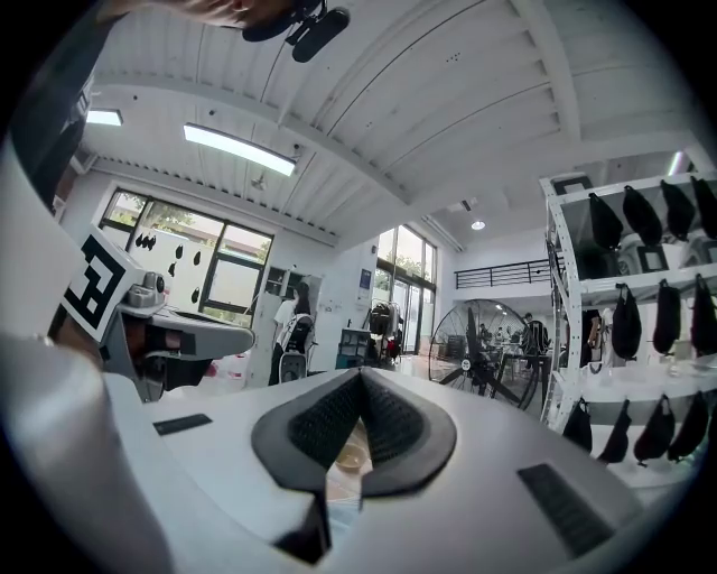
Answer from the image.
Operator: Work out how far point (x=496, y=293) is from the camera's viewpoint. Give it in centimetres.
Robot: 503.6 cm.
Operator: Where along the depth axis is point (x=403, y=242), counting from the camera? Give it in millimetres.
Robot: Somewhere near 5568 mm.
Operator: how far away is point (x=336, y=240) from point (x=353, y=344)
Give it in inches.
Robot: 90.2 in
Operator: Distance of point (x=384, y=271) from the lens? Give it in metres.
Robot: Approximately 4.868 m.
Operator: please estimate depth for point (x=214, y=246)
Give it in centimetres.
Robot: It's about 249.4 cm away.
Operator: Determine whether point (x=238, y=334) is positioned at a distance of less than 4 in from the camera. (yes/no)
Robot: No
